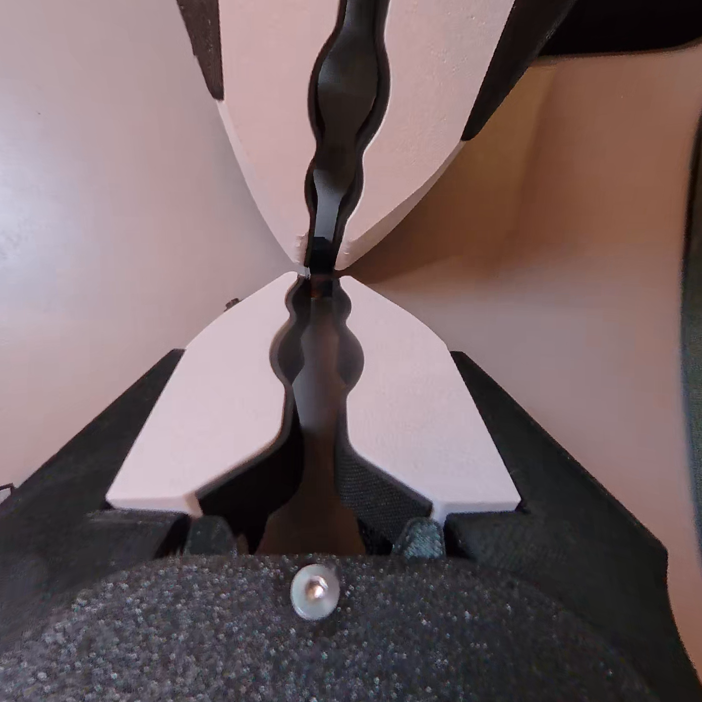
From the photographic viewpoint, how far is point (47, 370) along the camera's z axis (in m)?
0.128

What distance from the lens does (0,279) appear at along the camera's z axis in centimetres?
12.4

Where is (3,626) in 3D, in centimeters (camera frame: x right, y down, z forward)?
(-4.2, 3.2, 4.9)

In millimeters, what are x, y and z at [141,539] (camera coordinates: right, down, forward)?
(-30, 26, 59)

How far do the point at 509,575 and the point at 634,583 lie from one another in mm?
16

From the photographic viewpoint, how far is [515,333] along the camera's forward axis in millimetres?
169

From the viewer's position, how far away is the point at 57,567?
2.16 inches

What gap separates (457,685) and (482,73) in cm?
11.1

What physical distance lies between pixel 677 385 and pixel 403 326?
150 mm

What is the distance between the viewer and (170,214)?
0.453 ft

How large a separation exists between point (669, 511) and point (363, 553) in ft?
0.417

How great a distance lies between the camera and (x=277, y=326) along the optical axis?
100 millimetres

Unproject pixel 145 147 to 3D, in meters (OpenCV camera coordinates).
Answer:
(-0.075, -0.076, 0.136)

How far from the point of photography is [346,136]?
0.155 metres

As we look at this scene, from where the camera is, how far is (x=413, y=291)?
0.159 m

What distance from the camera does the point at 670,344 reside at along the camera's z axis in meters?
0.186

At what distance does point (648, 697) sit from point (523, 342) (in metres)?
0.133
